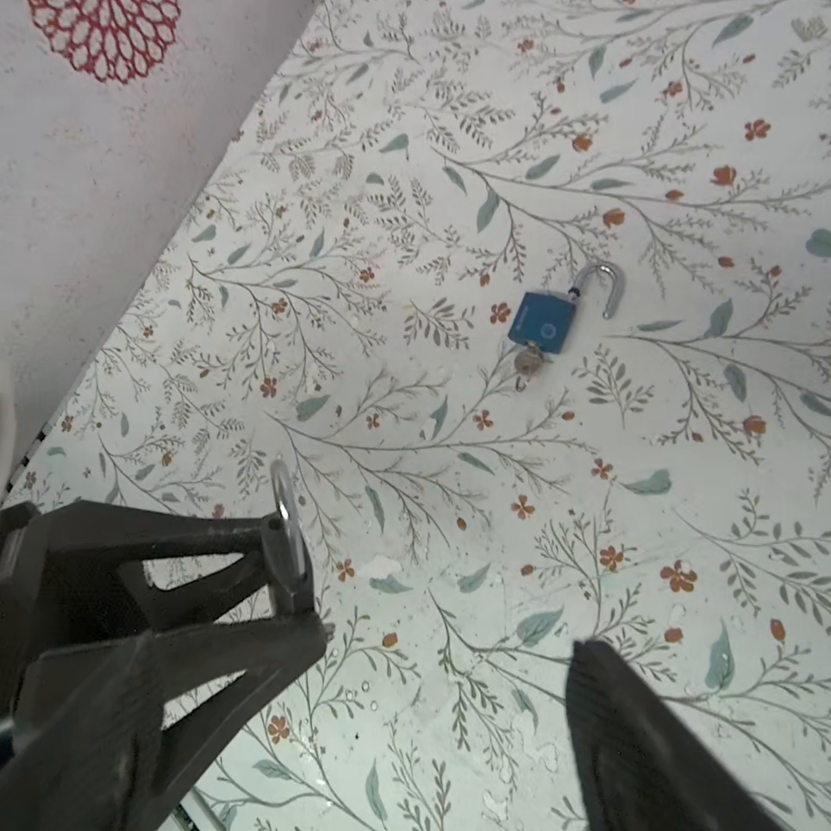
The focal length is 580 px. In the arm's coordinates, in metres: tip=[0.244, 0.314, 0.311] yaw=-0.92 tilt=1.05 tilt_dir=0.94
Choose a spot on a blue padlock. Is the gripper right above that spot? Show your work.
Blue padlock: at (541, 323)
Spot straight below the gripper: (600, 685)
Offset right in the image ≈ 0.005 m (measured in the arm's xy plane; from this camera angle, the point appears left of the landing spot)
Offset up in the image ≈ 0.209 m
Image right, in the arm's axes = (cos(yaw), sin(yaw)) = (cos(-0.92), sin(-0.92)) = (0.606, -0.796)
Image up, in the arm's axes = (-sin(yaw), cos(yaw)) = (0.796, 0.606)
Move = offset right * image right + offset up * image up = 0.005 * (0.606, -0.796) + 0.209 * (0.796, 0.606) = (0.169, 0.123) m
New position = tip + move = (0.244, 0.314) + (0.169, 0.123) = (0.413, 0.437) m
Distance to move = sqrt(0.169^2 + 0.123^2) = 0.209 m
Lined up (within 0.02 m)? 0.209 >= 0.02, so no
